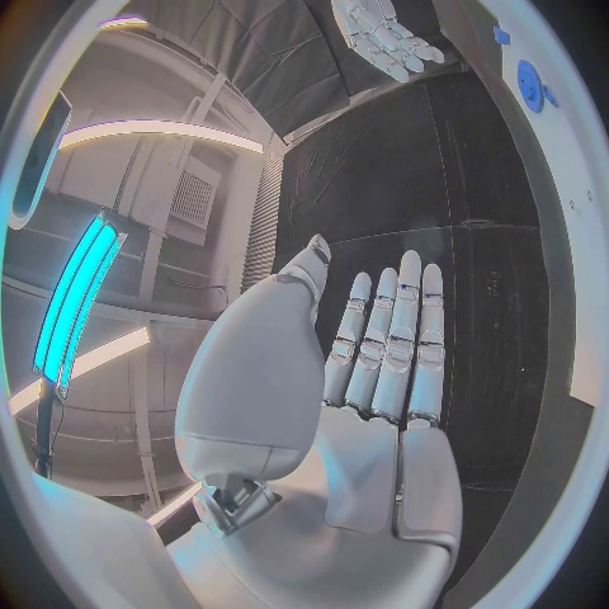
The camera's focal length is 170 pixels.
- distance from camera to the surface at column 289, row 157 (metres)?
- 1.189m
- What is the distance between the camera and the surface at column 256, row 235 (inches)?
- 63.6in
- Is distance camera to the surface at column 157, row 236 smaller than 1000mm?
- No
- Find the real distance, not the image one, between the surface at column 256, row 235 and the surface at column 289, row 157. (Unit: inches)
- 26.9in
